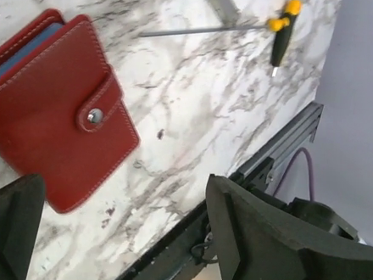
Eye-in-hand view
Question: Find: distance between gripper tips and the card holder at pixel x=47, y=107. (Unit: mm)
Answer: around 58 mm

